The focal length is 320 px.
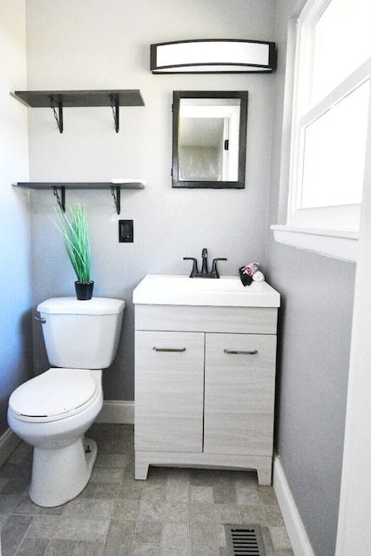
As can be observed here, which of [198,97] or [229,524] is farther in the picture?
[198,97]

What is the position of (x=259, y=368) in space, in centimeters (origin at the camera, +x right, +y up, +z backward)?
(32, -39, -145)

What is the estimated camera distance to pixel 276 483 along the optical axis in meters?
1.49

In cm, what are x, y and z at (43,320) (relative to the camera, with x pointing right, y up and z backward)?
(-73, -21, -162)

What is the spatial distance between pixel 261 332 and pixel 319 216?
55cm

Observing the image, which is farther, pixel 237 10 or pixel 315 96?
pixel 237 10

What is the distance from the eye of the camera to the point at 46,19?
5.40 ft

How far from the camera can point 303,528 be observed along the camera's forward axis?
1.18 metres

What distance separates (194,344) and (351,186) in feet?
2.85

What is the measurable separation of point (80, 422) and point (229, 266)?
108cm

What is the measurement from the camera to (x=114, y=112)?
1.65 metres

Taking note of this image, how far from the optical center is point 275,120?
5.40 feet

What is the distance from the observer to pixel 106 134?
1731mm

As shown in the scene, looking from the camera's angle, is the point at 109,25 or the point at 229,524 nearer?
the point at 229,524

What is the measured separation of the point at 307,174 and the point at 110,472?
65.4 inches

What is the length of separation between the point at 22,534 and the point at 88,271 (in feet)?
3.71

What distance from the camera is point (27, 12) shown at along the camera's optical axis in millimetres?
1640

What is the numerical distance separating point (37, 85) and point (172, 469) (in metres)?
2.14

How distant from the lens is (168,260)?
72.4 inches

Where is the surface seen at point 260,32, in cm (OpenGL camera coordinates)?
(39, 129, -163)

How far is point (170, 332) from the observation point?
1.43 m
